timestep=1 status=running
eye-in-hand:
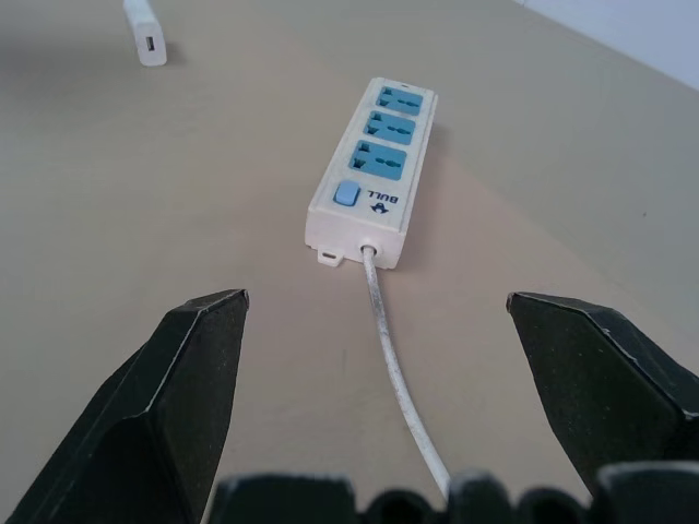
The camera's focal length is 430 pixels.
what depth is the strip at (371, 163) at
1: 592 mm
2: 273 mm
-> 2
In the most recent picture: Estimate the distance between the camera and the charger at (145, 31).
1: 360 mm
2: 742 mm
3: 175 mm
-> 1
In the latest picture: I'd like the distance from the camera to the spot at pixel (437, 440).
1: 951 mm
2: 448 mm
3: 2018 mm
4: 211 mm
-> 4
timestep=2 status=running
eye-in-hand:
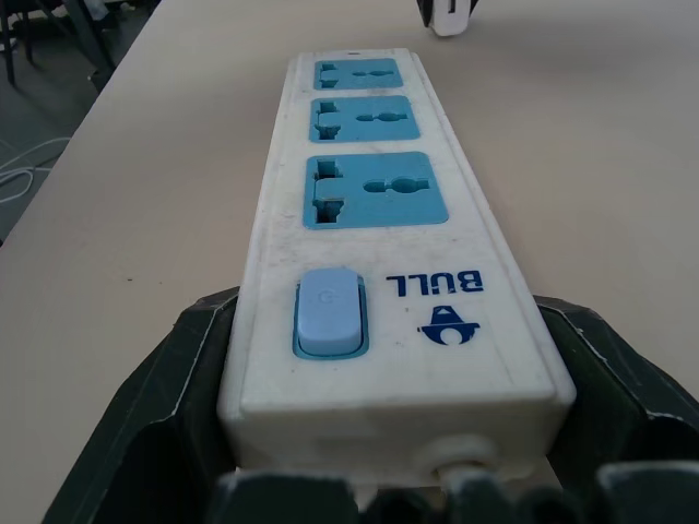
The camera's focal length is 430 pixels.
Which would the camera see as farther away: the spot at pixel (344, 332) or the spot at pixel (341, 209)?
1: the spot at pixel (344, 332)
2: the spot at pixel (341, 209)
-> 2
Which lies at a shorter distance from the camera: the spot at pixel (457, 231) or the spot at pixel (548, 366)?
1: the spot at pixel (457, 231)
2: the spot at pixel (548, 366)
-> 2
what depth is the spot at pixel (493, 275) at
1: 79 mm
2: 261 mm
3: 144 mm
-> 1
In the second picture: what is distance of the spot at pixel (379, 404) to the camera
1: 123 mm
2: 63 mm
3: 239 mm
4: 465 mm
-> 2
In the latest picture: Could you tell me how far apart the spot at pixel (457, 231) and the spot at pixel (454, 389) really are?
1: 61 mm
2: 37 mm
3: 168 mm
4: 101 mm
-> 2
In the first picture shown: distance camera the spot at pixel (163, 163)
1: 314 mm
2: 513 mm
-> 1
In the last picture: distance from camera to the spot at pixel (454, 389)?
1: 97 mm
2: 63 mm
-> 2
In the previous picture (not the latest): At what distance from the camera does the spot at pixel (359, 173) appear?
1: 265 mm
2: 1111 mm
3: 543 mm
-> 1
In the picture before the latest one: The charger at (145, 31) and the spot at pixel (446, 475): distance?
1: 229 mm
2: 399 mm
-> 2
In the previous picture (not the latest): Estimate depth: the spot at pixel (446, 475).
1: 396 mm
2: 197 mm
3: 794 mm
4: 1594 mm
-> 2
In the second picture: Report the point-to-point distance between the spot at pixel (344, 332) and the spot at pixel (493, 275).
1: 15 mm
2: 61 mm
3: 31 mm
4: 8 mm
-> 3
